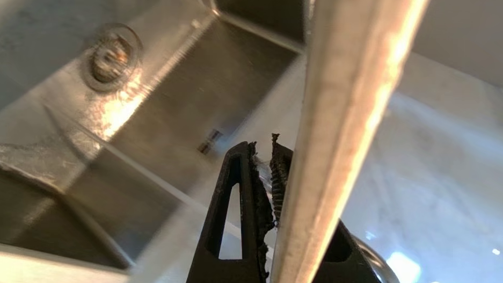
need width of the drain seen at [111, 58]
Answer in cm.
11.6 cm.
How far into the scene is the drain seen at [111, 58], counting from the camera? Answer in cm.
56.5 cm.
